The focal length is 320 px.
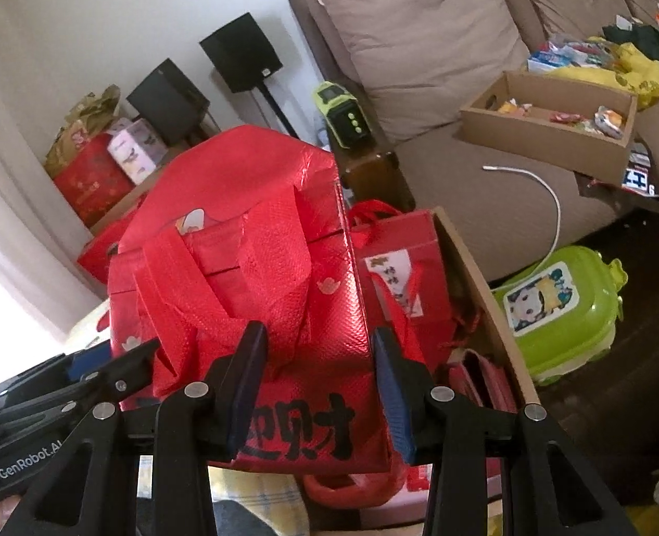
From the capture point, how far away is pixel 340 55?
819 millimetres

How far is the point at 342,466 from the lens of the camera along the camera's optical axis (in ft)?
0.359

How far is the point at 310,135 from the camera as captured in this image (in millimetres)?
1162

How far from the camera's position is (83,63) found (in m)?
0.748

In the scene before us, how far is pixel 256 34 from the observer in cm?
75.6

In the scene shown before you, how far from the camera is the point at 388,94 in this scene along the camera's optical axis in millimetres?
721

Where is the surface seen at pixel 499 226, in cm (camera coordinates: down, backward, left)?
(-6.7, -49.8, -29.6)

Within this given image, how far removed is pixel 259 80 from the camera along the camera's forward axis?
840 millimetres

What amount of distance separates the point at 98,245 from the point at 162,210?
82.9 cm

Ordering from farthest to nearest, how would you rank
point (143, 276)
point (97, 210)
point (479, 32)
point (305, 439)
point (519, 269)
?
point (97, 210) > point (479, 32) > point (519, 269) > point (143, 276) > point (305, 439)

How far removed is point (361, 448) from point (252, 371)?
5.4 centimetres

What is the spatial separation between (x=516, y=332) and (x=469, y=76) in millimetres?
623

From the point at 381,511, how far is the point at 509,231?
465 mm

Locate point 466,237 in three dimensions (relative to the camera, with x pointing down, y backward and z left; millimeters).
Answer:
(-50, -519, -237)

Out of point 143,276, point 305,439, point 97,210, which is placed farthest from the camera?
point 97,210

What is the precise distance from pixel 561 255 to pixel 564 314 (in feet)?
0.384

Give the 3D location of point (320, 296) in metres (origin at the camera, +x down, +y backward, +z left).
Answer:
(0.011, -0.124, 0.003)

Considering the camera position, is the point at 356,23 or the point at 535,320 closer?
the point at 535,320

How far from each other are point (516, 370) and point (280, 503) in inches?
9.44

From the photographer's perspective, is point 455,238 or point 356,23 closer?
point 455,238

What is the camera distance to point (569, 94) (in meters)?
0.496

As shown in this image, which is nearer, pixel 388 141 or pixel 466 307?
pixel 466 307

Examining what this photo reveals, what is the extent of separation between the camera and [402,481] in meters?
0.248
